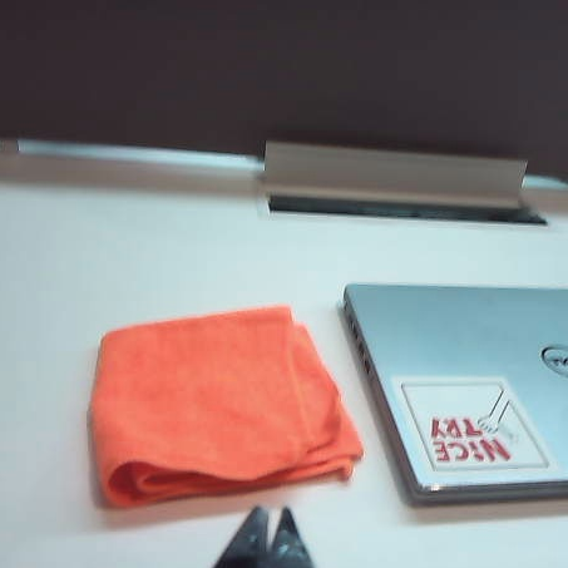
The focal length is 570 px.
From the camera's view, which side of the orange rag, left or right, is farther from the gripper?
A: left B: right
A

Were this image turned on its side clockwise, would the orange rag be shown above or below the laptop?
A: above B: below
A

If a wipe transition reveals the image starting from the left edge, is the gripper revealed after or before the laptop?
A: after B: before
B

